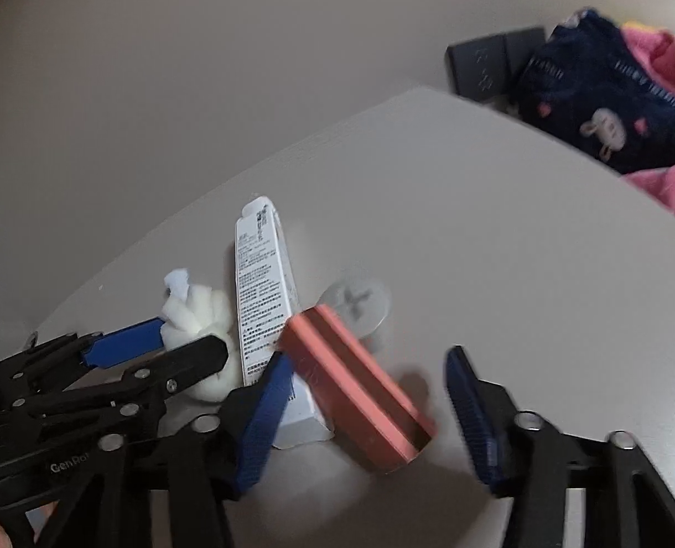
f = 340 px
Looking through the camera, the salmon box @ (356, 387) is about eleven centimetres away.
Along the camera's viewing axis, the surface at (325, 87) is thirty centimetres out.
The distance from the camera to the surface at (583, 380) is ten centimetres.
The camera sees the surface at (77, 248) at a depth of twenty-nine centimetres.
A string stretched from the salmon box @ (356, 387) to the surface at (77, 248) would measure thirty-five centimetres.
